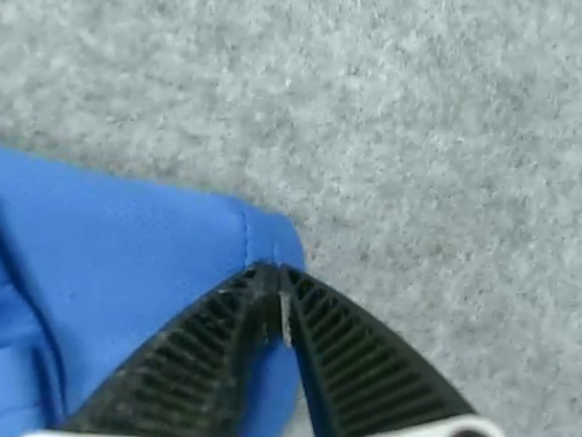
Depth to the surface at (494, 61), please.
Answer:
Roughly 16.1 centimetres.
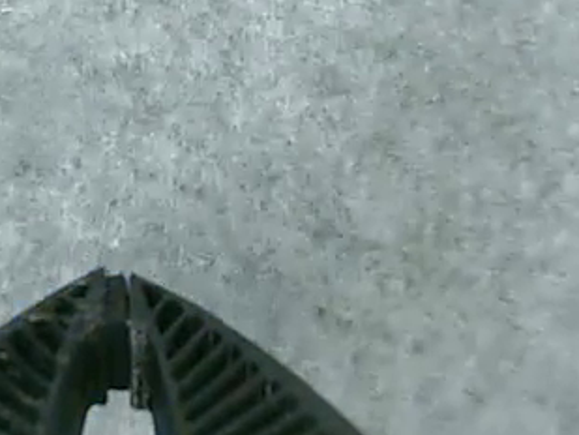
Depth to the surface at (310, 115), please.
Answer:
Roughly 20.4 centimetres.
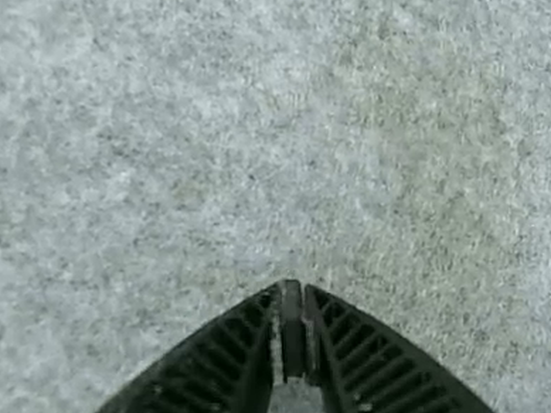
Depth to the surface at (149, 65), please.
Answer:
Roughly 14.5 centimetres.
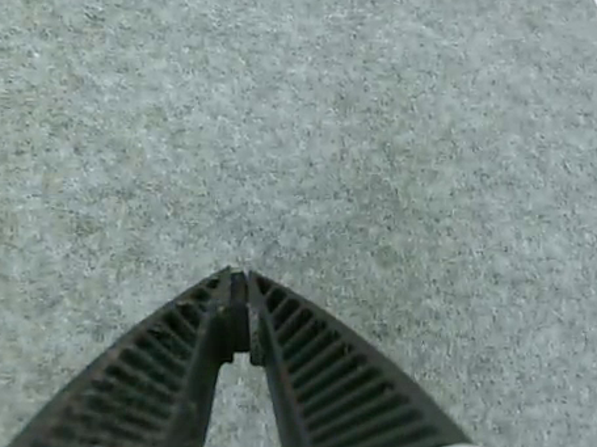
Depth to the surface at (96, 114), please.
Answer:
Roughly 22.2 centimetres.
